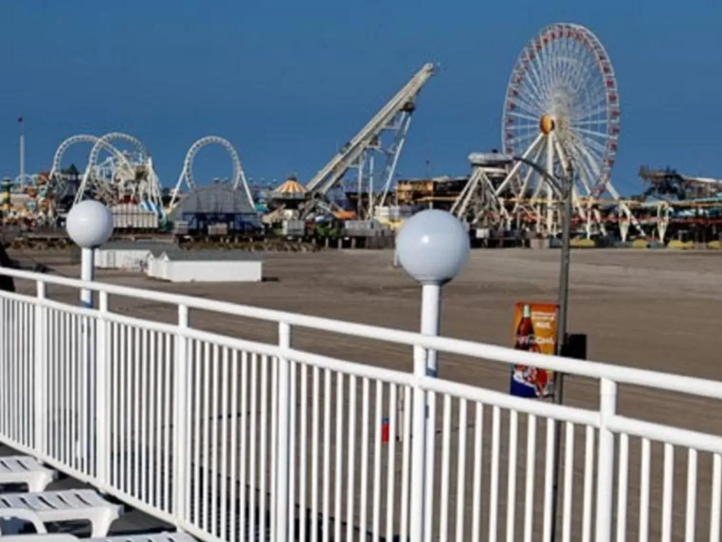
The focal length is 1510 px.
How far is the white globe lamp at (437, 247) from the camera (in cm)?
500.0
